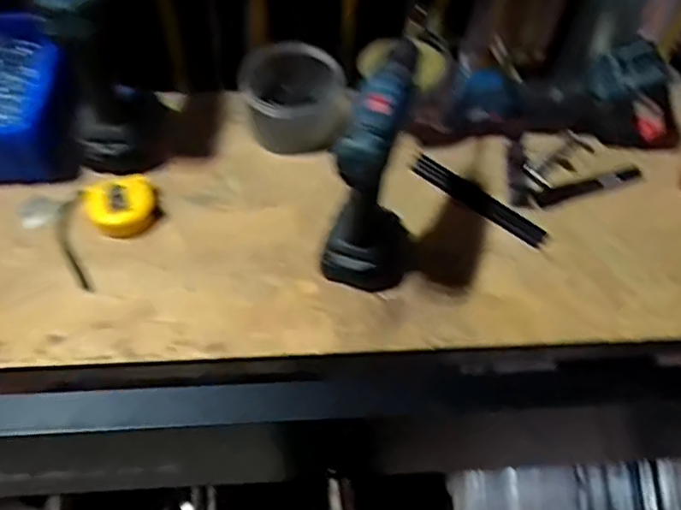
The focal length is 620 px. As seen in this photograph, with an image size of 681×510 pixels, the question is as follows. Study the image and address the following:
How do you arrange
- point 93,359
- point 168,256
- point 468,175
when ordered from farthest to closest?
point 468,175 > point 168,256 > point 93,359

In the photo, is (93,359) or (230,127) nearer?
(93,359)

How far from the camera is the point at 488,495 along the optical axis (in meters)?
0.921

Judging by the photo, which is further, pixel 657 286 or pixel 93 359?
pixel 657 286

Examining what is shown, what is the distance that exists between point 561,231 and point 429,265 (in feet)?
0.547

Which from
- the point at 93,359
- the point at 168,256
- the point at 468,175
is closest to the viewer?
the point at 93,359

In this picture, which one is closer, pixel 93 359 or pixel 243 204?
pixel 93 359

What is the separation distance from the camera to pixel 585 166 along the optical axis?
0.769m

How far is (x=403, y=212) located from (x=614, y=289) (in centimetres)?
24.1

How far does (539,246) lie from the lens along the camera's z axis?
0.692m

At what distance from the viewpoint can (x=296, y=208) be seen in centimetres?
69.8

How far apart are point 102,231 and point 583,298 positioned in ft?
1.687

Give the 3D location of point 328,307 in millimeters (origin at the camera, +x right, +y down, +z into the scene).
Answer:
(-12, 54, 634)

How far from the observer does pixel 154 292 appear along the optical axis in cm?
63.5

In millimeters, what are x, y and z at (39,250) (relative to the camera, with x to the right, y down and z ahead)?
(-315, -5, 651)

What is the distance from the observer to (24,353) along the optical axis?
1.949 feet

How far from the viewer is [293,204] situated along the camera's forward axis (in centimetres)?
70.1

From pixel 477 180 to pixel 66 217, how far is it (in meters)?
0.465

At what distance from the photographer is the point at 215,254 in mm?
663

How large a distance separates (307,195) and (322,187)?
0.74 inches

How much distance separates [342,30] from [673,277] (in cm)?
64.0

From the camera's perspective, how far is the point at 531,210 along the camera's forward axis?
2.344 ft

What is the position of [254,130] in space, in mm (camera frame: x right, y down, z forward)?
(-107, -154, 770)
